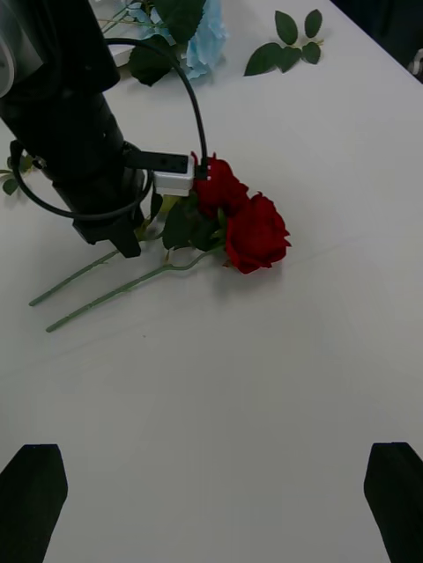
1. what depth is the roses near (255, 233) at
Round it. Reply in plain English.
Around 14 inches.
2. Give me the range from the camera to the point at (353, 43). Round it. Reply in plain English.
Roughly 22 inches from the viewpoint.
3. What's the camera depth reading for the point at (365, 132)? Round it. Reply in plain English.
Looks like 19 inches.
